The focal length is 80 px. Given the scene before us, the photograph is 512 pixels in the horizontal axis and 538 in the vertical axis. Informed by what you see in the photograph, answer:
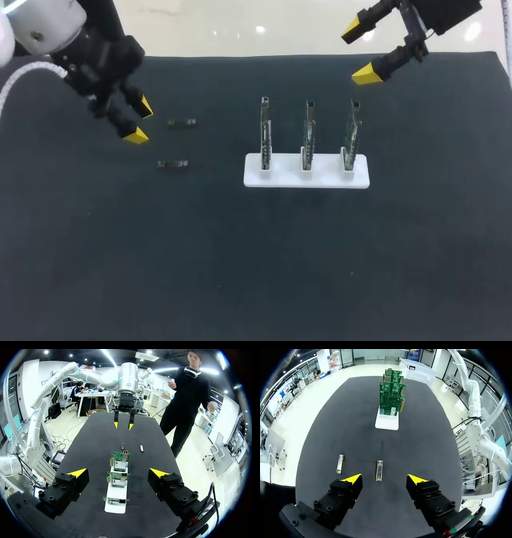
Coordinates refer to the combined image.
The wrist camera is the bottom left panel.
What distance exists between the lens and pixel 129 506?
0.254 m

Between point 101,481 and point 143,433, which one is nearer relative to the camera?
point 101,481

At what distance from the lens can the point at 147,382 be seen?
1.894 meters

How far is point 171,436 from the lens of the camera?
6.433ft

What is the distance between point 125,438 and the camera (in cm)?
55.2

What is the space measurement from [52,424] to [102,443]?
8.874 ft

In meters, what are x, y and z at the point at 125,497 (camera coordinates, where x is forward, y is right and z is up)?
(0.279, 0.015, -0.227)

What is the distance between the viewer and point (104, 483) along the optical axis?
12.75 inches

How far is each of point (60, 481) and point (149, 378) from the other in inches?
103.53

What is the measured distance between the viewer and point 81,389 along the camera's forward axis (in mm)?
2217

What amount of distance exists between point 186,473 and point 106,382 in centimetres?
178.7

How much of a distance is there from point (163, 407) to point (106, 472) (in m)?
3.178

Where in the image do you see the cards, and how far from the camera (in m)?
(119, 476), 0.222 m

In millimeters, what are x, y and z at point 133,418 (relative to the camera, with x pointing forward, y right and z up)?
(430, 66, 117)

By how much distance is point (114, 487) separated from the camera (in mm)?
305

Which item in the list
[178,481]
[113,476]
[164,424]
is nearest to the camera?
[178,481]

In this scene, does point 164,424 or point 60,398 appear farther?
point 60,398

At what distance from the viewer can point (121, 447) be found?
492 mm
